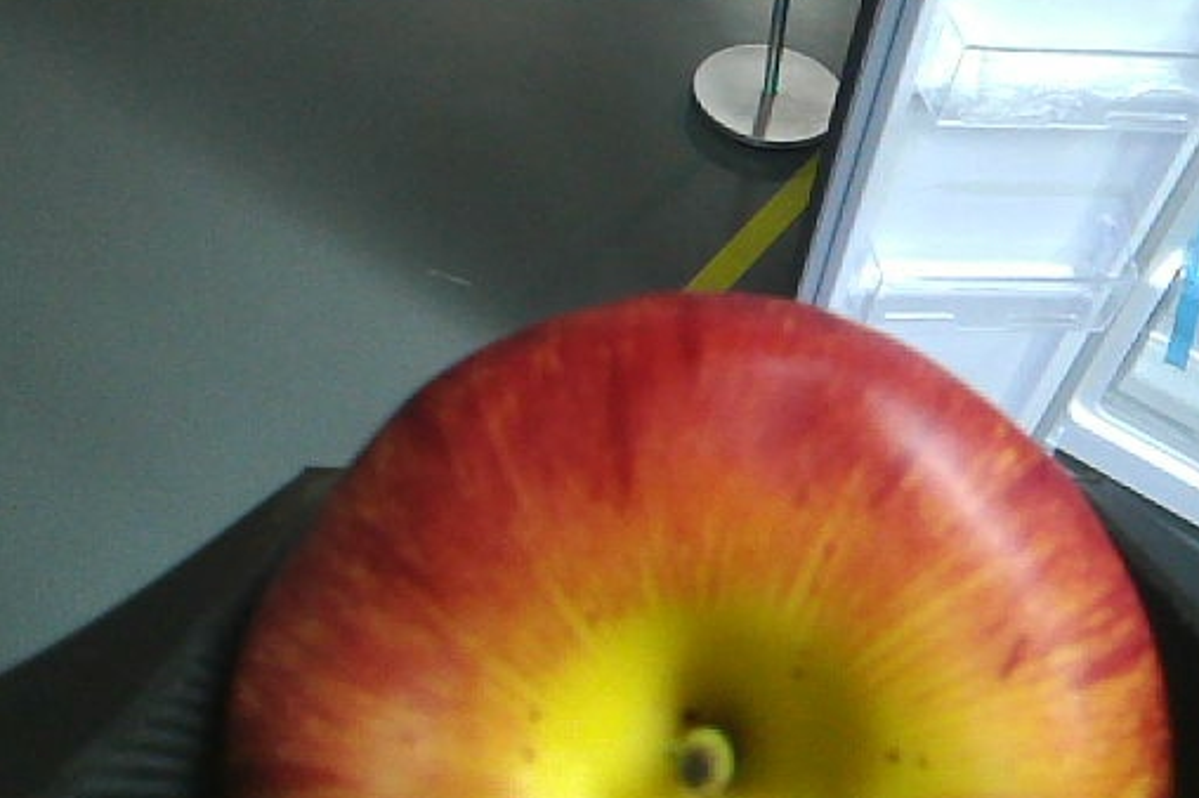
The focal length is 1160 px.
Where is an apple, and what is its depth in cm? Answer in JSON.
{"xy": [692, 586], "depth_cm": 8.3}
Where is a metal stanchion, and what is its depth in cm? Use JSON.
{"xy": [765, 93], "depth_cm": 203.9}
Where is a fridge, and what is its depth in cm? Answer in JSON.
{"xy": [1148, 168], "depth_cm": 113.7}
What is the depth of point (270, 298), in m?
1.648
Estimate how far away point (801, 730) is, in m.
0.083
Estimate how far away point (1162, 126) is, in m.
1.067
